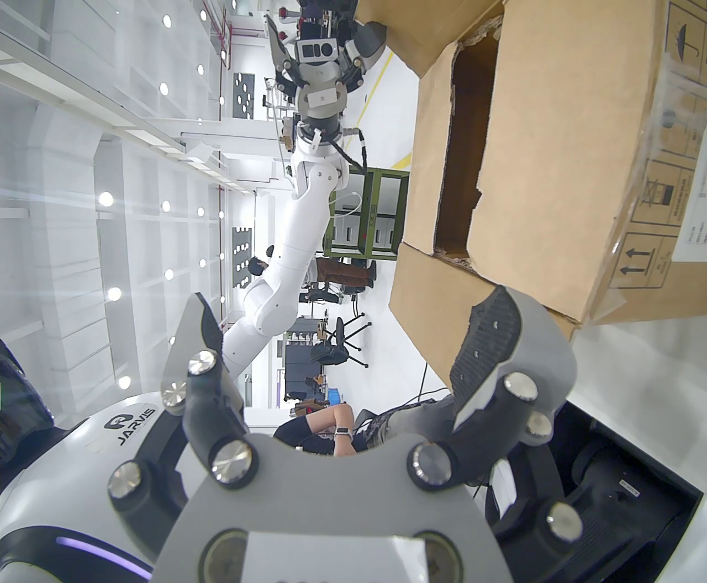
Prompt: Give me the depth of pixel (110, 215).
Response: The camera is 372.0 cm from pixel (110, 215).

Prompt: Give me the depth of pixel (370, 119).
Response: The camera is 369.6 cm from pixel (370, 119).

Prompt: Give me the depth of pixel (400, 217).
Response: The camera is 215.6 cm from pixel (400, 217).

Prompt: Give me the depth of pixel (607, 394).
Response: The camera is 26.0 cm from pixel (607, 394).

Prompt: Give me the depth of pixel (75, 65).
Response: The camera is 264.3 cm from pixel (75, 65).

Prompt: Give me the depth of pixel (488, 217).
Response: The camera is 20.9 cm from pixel (488, 217).

